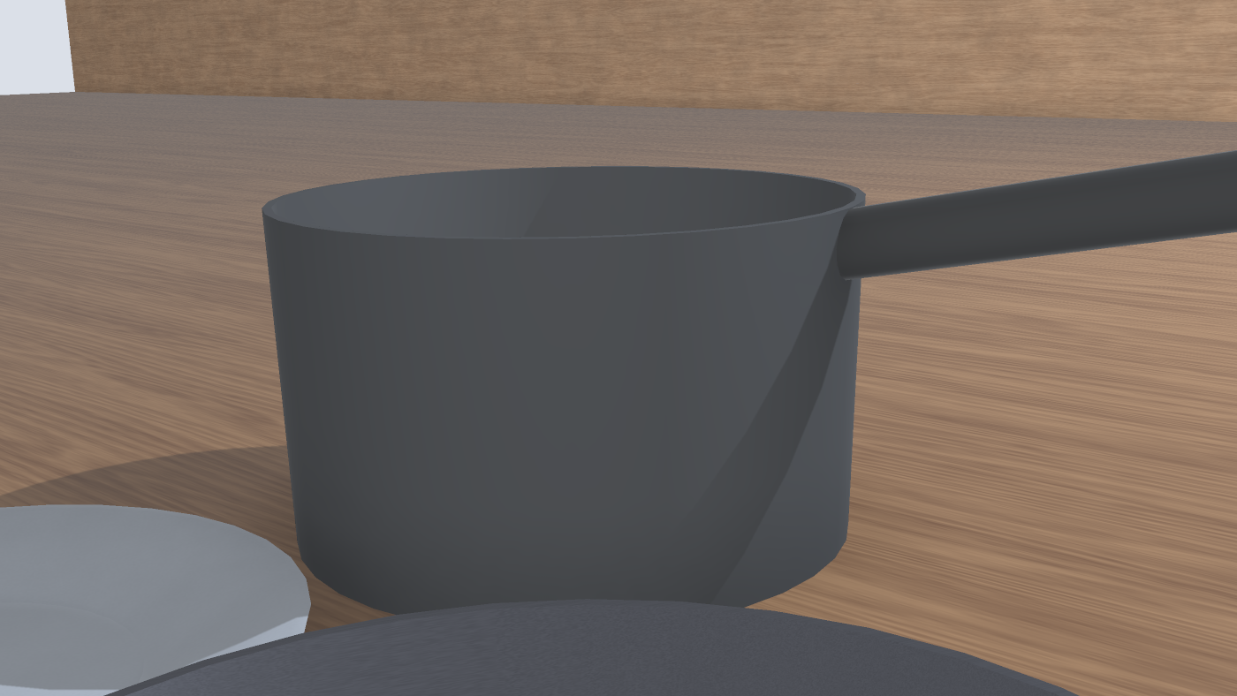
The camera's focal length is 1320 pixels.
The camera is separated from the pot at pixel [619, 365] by 36.0 centimeters.
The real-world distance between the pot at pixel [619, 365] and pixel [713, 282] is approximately 3.5 centimeters.
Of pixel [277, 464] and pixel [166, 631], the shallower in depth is pixel [166, 631].
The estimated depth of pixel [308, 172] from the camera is 172.7 centimeters.
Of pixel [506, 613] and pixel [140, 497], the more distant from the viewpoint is pixel [140, 497].
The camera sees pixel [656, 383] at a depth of 36.4 centimeters.
